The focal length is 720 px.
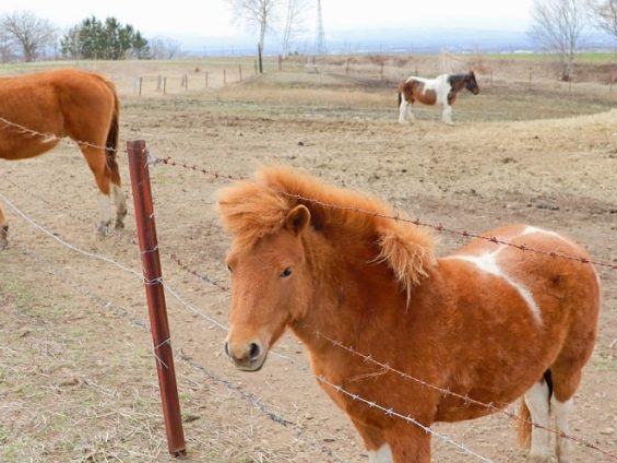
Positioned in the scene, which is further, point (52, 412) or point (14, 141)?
point (14, 141)

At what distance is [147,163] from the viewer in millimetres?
3781

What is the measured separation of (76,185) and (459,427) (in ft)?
28.3

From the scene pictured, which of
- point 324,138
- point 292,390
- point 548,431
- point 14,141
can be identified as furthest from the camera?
point 324,138

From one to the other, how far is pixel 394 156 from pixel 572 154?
10.5ft

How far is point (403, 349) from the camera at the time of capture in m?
2.95

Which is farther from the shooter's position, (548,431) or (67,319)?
(67,319)

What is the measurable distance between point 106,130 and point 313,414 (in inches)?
214

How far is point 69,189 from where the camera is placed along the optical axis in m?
11.2

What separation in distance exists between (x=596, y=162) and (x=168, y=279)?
8012 millimetres

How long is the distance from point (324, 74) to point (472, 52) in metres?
27.1

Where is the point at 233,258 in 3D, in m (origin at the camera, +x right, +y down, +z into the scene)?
(-0.28, 0.10, 2.77)

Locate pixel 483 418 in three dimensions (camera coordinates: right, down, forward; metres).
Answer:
(1.13, 1.21, 4.57)

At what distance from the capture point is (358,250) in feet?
9.79

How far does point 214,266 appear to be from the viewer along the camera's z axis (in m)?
7.37

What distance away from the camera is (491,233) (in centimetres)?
389

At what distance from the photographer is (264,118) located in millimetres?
18665

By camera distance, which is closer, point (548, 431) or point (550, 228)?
point (548, 431)

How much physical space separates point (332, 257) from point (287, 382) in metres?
2.29

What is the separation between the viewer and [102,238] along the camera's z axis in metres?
8.55

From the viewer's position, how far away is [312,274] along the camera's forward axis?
2.89 m

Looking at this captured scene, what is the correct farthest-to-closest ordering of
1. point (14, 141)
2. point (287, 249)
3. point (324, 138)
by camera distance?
1. point (324, 138)
2. point (14, 141)
3. point (287, 249)

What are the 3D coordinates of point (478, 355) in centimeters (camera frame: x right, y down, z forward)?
(74, 53, 306)
